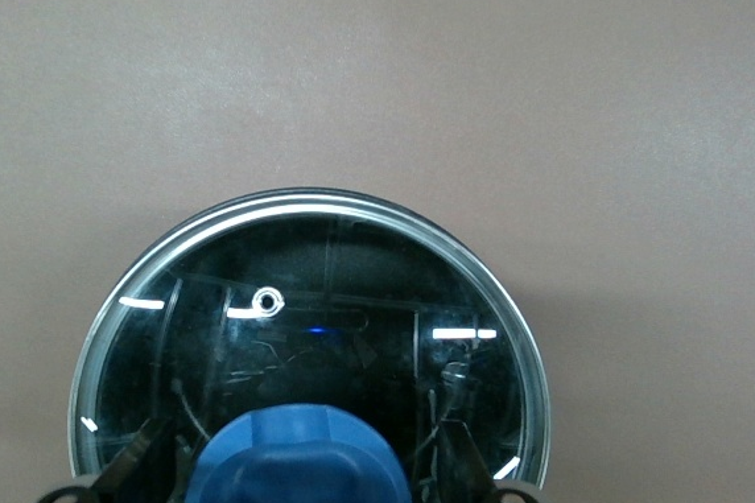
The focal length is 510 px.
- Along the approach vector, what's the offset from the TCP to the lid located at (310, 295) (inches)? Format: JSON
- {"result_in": 0.6}
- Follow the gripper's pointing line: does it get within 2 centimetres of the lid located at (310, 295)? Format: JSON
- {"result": false}
